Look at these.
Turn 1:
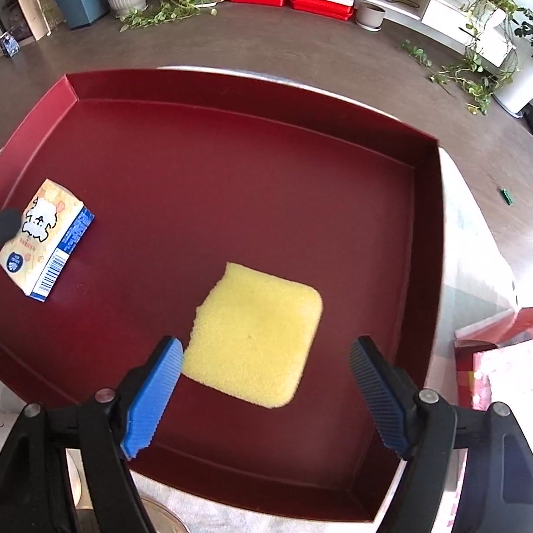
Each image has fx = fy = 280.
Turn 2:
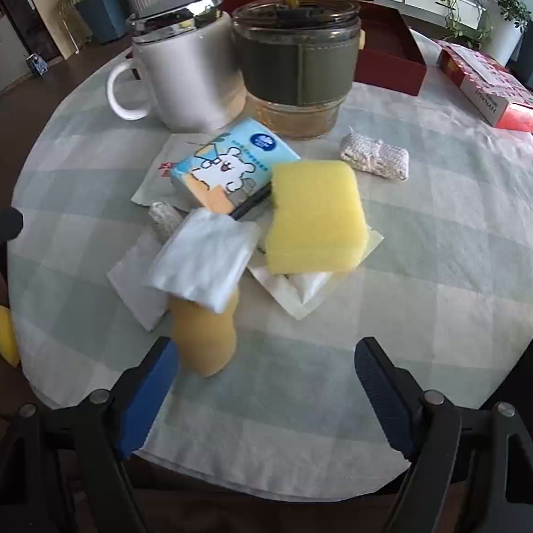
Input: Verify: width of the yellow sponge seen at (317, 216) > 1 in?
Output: Yes.
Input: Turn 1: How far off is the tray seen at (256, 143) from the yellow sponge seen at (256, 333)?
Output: 5.6 in.
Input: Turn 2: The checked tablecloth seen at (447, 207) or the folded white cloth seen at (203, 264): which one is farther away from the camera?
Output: The checked tablecloth.
